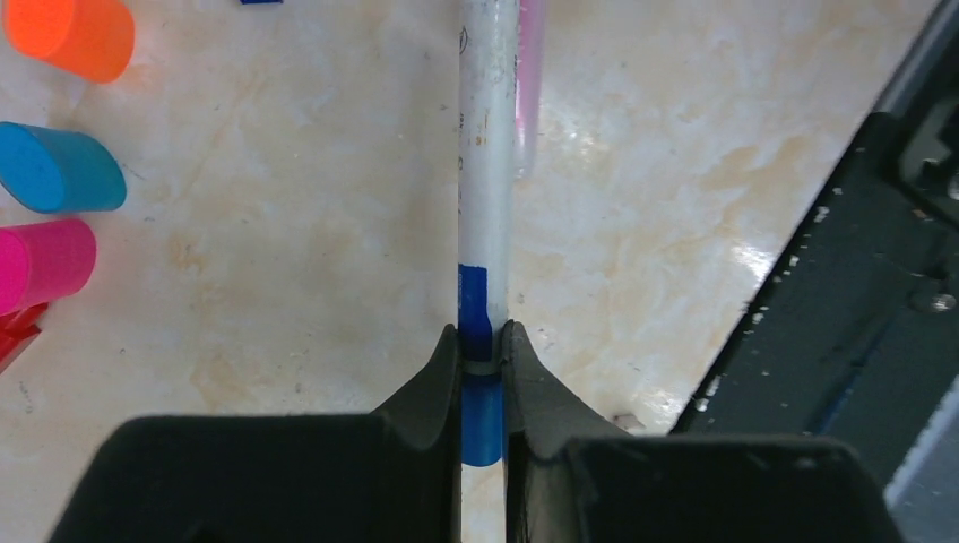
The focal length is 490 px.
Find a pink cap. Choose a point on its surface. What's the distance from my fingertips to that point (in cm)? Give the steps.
Where the fingertips would meet: pixel (487, 335), depth ≈ 14.9 cm
Pink cap: pixel (48, 249), depth ≈ 14.3 cm
Ahead = object depth − fingertip depth = 14.3 − 14.9 = -0.6 cm
Right of the fingertips ≈ -13.0 cm
Down from the fingertips ≈ -2.6 cm
Straight-line distance = √(ahead² + right² + down²) = √((-0.6)² + (-13.0)² + (-2.6)²) = 13.3 cm
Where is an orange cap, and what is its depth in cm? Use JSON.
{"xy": [71, 33], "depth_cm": 13.1}
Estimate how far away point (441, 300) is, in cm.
18.9
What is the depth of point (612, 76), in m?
0.188
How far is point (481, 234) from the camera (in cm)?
13.3
